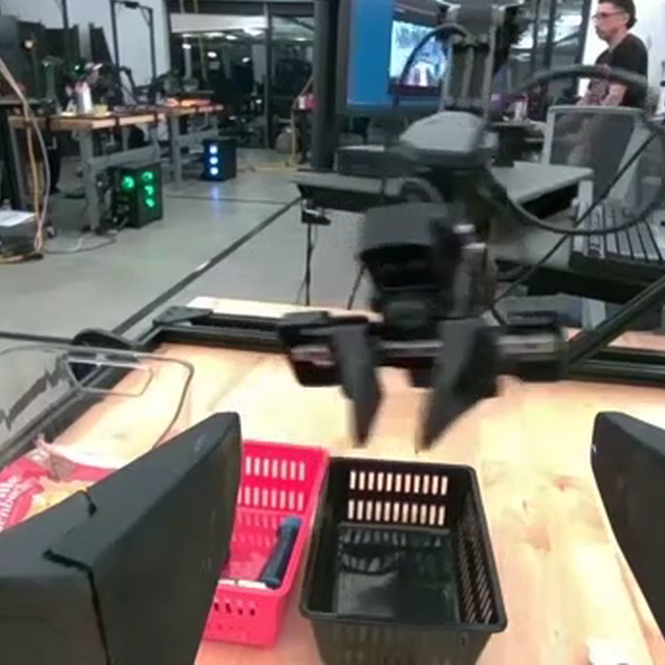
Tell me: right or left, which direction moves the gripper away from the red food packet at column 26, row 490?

Right.

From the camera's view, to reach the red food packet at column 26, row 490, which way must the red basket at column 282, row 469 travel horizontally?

Left.

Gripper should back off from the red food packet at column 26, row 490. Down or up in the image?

Up.

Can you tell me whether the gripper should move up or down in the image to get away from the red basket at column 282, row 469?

Up.

